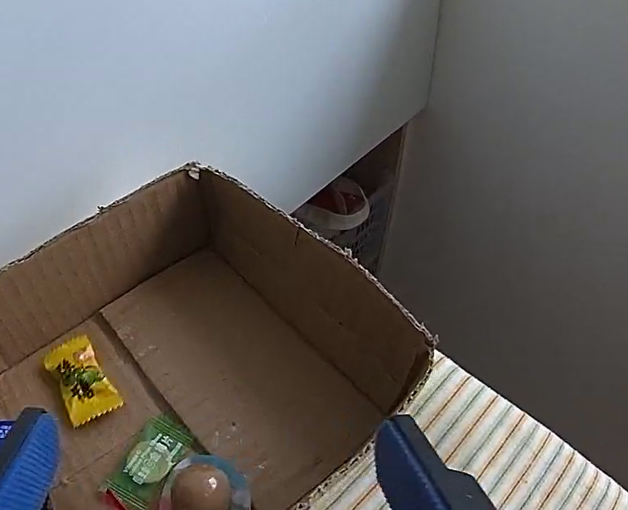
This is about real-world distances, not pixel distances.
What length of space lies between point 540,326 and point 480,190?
9.06 inches

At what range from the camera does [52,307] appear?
23.9 centimetres

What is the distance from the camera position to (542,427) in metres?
0.238

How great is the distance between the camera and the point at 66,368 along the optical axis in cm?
23.2

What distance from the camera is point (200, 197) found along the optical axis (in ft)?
0.904

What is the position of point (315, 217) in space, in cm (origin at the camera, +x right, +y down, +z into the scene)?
(0.2, -5.0, 68.4)

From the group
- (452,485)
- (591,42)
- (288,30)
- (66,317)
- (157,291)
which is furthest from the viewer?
(591,42)

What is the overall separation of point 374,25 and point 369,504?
0.421 meters

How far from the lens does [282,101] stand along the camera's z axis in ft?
1.356

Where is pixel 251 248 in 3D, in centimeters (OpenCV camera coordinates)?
(-3.3, -0.3, 27.0)

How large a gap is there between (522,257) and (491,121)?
0.200 meters

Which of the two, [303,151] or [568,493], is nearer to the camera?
[568,493]

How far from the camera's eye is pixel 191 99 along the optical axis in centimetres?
33.0

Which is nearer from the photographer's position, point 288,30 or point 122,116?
point 122,116

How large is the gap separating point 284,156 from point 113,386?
11.10 inches

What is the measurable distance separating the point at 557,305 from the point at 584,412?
21.6 centimetres

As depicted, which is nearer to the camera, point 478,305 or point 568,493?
point 568,493

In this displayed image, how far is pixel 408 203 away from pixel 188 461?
629 millimetres

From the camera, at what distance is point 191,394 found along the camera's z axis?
23.6 cm

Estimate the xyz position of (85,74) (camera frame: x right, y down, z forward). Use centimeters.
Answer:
(-12.3, -10.4, 25.2)

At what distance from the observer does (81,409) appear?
221 mm

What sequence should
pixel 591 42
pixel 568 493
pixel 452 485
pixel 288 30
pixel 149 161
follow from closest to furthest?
pixel 452 485 < pixel 568 493 < pixel 149 161 < pixel 288 30 < pixel 591 42

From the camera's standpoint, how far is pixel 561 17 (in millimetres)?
467
